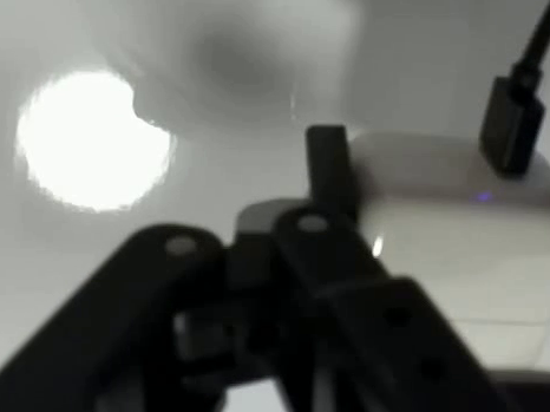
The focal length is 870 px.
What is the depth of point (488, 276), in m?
0.162
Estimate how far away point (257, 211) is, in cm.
14.5
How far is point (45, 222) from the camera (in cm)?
22.5
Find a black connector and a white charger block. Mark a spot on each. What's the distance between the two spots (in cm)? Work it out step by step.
Black connector: pixel (514, 109), depth ≈ 16.7 cm
White charger block: pixel (466, 230), depth ≈ 15.7 cm
Gap across the image ≈ 2.4 cm
Depth gap = 16.7 − 15.7 = 1.0 cm
Distance = √(gap across the image² + depth gap²) = √(2.4² + 1.0²) = 2.6 cm
